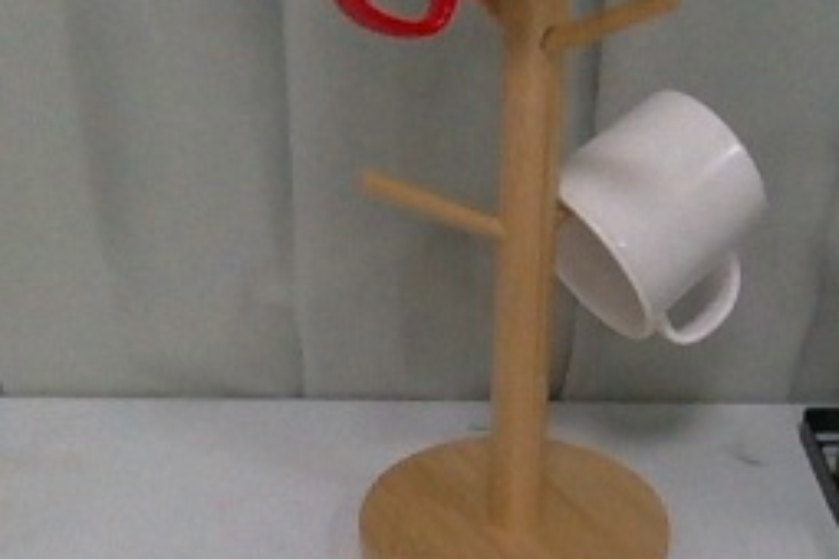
The real-world width of the cup at (662, 192) is close to 8.7 centimeters.
In camera coordinates, the cup at (662, 192) has a depth of 46.8 centimeters.
In camera coordinates, the wooden mug tree has a depth of 52.6 centimeters.
